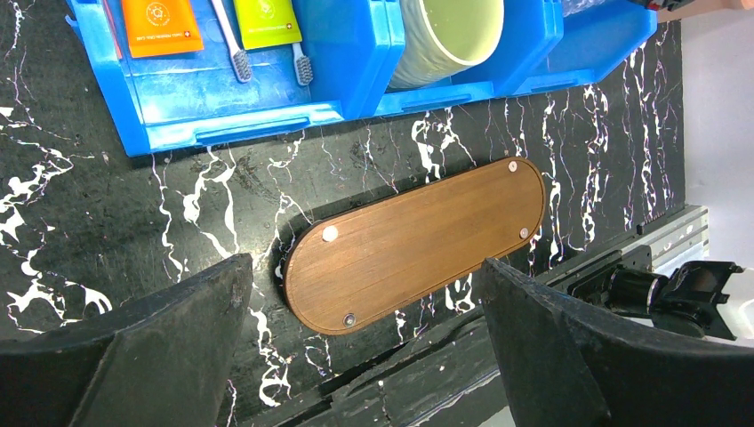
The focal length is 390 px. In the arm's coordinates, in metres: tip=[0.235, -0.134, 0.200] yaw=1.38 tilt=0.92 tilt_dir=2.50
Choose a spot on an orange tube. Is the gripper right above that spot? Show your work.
Orange tube: at (161, 21)
Going straight down, the gripper lands at: (253, 222)
Offset right in the image ≈ -0.062 m
Offset up in the image ≈ 0.137 m
Image right, in the arm's axes = (cos(yaw), sin(yaw)) = (cos(1.38), sin(1.38)) = (0.190, 0.982)
Image up, in the arm's axes = (-sin(yaw), cos(yaw)) = (-0.982, 0.190)
Move = offset right × image right + offset up × image up = -0.062 × (0.190, 0.982) + 0.137 × (-0.982, 0.190) = (-0.146, -0.035) m
New position = tip + move = (0.235, -0.134) + (-0.146, -0.035) = (0.089, -0.169) m
Distance to move = √((-0.146)² + (-0.035)²) = 0.150 m
Lined up (within 0.02 m)? 0.150 ≥ 0.02, so no
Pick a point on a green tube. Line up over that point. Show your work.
Green tube: at (268, 24)
Going straight down, the gripper lands at: (253, 222)
Offset right in the image ≈ 0.009 m
Offset up in the image ≈ 0.148 m
Image right, in the arm's axes = (cos(yaw), sin(yaw)) = (cos(1.38), sin(1.38)) = (0.190, 0.982)
Image up, in the arm's axes = (-sin(yaw), cos(yaw)) = (-0.982, 0.190)
Move = offset right × image right + offset up × image up = 0.009 × (0.190, 0.982) + 0.148 × (-0.982, 0.190) = (-0.144, 0.037) m
New position = tip + move = (0.235, -0.134) + (-0.144, 0.037) = (0.091, -0.097) m
Distance to move = √((-0.144)² + 0.037²) = 0.149 m
Lined up to begin with (within 0.02 m)? 0.149 ≥ 0.02, so no
